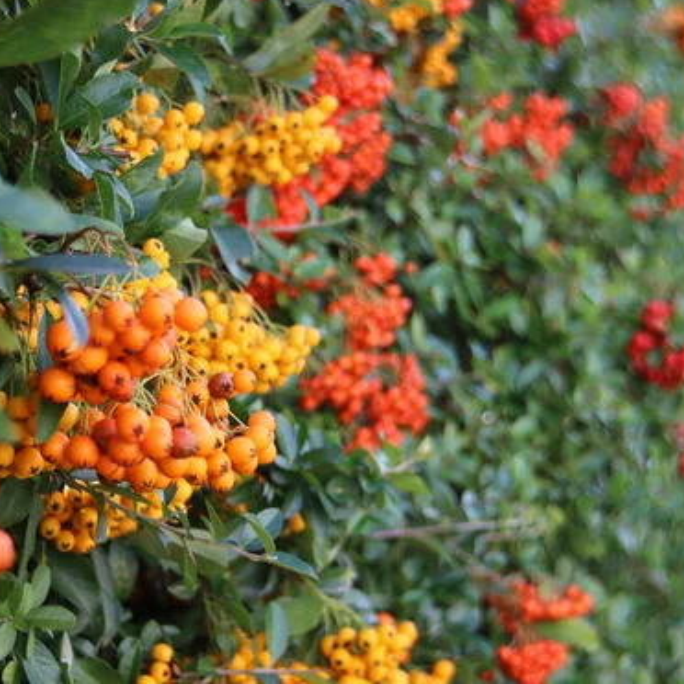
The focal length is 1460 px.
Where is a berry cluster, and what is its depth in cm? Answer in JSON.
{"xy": [140, 392], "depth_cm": 31.0}
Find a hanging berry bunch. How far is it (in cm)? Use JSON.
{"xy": [372, 364], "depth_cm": 50.7}
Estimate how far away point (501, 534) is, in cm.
57.5
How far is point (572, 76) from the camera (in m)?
0.718
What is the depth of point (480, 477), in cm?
58.6
